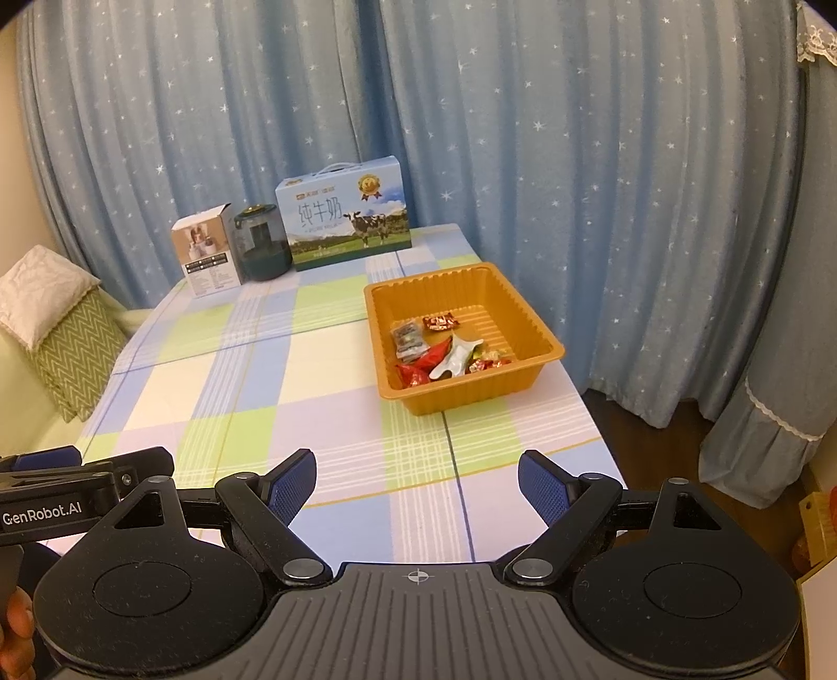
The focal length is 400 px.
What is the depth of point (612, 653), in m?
0.037
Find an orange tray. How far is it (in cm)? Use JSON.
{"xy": [489, 310], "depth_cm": 63.3}
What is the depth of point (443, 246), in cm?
87.5
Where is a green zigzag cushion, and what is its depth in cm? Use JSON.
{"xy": [82, 362], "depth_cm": 107.0}
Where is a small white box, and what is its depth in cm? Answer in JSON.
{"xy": [199, 237], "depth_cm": 77.9}
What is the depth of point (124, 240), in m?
1.209
